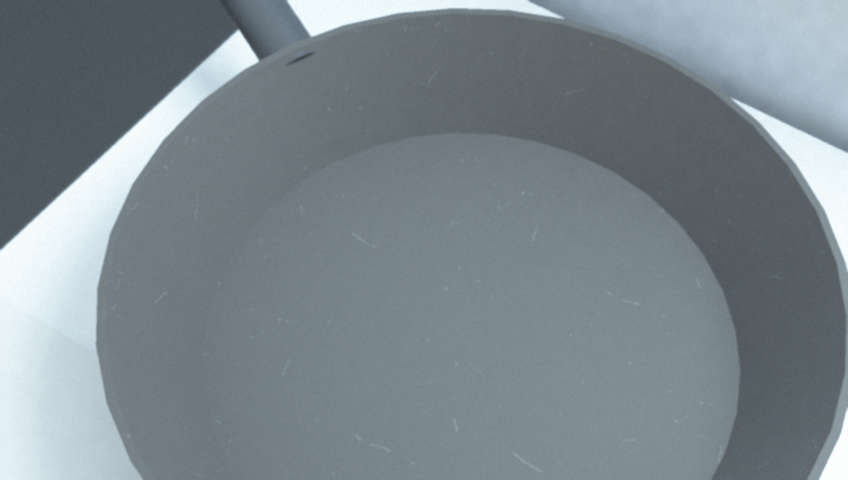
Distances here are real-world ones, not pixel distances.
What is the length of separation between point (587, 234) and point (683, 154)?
46 millimetres

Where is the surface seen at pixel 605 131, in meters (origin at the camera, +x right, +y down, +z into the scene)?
(0.069, -0.041, 0.457)

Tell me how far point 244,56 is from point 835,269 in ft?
0.83

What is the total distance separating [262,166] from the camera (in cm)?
44.5

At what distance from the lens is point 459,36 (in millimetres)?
455

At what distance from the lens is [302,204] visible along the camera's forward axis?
0.45 meters

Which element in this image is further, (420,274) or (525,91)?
(525,91)

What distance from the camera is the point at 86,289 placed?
43.6 centimetres

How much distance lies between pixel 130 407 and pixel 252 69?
13.6cm

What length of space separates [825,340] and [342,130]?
0.628 feet

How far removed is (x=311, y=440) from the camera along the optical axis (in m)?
0.40

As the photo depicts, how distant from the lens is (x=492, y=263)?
437 mm

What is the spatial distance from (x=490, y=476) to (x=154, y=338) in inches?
4.66

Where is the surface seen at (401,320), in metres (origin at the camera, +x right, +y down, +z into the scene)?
(-0.008, 0.028, 0.423)

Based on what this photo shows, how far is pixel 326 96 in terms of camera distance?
17.80 inches

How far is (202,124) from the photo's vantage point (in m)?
0.42

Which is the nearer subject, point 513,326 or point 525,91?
point 513,326

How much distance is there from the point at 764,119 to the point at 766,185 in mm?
74

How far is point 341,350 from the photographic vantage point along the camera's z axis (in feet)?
1.36

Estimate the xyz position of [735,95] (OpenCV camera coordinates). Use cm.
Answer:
(12.8, -6.0, 49.6)

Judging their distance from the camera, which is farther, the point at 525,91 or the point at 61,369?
the point at 525,91
